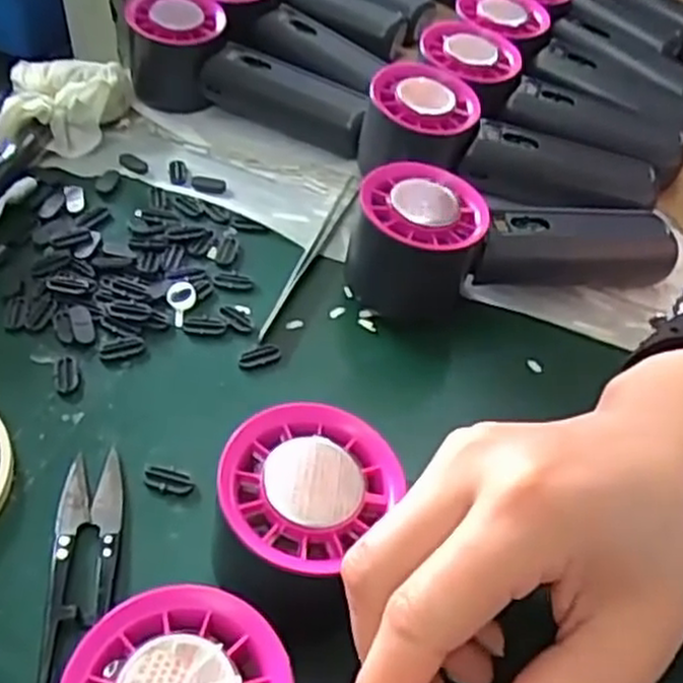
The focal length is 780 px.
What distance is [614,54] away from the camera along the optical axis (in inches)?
18.80

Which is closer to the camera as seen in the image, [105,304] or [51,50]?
[105,304]

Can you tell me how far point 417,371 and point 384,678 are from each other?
178mm

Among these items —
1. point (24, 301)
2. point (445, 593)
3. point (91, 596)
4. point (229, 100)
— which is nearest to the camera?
point (445, 593)

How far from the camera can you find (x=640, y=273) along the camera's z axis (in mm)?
376

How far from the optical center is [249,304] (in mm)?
363

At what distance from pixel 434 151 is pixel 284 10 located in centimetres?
15.2

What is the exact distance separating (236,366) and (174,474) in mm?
58

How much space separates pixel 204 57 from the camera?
43.7 centimetres

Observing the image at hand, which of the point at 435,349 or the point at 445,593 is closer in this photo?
the point at 445,593

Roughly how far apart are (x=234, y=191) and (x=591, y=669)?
300 mm

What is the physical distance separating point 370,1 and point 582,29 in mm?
140

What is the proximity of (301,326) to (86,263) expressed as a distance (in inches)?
4.31

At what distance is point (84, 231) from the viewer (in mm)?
383

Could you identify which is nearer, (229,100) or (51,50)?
(229,100)

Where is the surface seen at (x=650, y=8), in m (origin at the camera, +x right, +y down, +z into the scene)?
(0.215, -0.232, 0.531)

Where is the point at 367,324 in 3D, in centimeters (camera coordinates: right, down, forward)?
(1.2, -0.8, 36.1)

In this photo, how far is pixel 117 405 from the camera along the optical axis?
1.053 ft

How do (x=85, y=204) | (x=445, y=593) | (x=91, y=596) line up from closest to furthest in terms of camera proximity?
(x=445, y=593), (x=91, y=596), (x=85, y=204)

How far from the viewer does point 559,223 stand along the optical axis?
36.4 centimetres

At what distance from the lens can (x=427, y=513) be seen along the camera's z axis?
20.1 cm

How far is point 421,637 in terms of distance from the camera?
18.5 centimetres

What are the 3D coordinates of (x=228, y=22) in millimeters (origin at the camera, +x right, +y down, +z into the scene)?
(-68, -192, 453)
